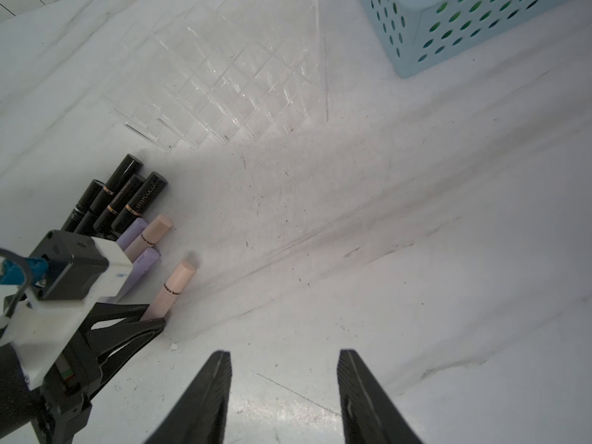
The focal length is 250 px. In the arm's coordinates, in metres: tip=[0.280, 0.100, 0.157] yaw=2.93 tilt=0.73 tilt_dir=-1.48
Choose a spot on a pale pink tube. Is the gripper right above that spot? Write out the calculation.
Pale pink tube: pixel (177, 286)
Spot straight below the gripper: (324, 317)
Gap right in the image ≈ -0.154 m
Gap up in the image ≈ 0.025 m
Image right, in the arm's axes = (cos(yaw), sin(yaw)) = (cos(2.93), sin(2.93)) = (-0.978, 0.210)
Image up, in the arm's axes = (-sin(yaw), cos(yaw)) = (-0.210, -0.978)
Move = gap right × image right + gap up × image up = -0.154 × (-0.978, 0.210) + 0.025 × (-0.210, -0.978) = (0.145, -0.057) m
New position = tip + move = (0.280, 0.100) + (0.145, -0.057) = (0.425, 0.043) m
Distance to move = √(0.145² + (-0.057)²) = 0.156 m
Lined up (within 0.02 m)? 0.156 ≥ 0.02, so no
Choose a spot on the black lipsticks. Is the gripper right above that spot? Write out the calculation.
Black lipsticks: pixel (123, 192)
Spot straight below the gripper: (324, 317)
Gap right in the image ≈ -0.232 m
Gap up in the image ≈ 0.125 m
Image right, in the arm's axes = (cos(yaw), sin(yaw)) = (cos(2.93), sin(2.93)) = (-0.978, 0.210)
Image up, in the arm's axes = (-sin(yaw), cos(yaw)) = (-0.210, -0.978)
Move = gap right × image right + gap up × image up = -0.232 × (-0.978, 0.210) + 0.125 × (-0.210, -0.978) = (0.201, -0.171) m
New position = tip + move = (0.280, 0.100) + (0.201, -0.171) = (0.481, -0.071) m
Distance to move = √(0.201² + (-0.171)²) = 0.264 m
Lined up (within 0.02 m)? 0.264 ≥ 0.02, so no
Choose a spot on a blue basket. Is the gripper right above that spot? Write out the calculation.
Blue basket: pixel (419, 46)
Spot straight below the gripper: (324, 317)
Gap right in the image ≈ 0.091 m
Gap up in the image ≈ 0.210 m
Image right, in the arm's axes = (cos(yaw), sin(yaw)) = (cos(2.93), sin(2.93)) = (-0.978, 0.210)
Image up, in the arm's axes = (-sin(yaw), cos(yaw)) = (-0.210, -0.978)
Move = gap right × image right + gap up × image up = 0.091 × (-0.978, 0.210) + 0.210 × (-0.210, -0.978) = (-0.133, -0.186) m
New position = tip + move = (0.280, 0.100) + (-0.133, -0.186) = (0.147, -0.086) m
Distance to move = √((-0.133)² + (-0.186)²) = 0.229 m
Lined up (within 0.02 m)? 0.229 ≥ 0.02, so no
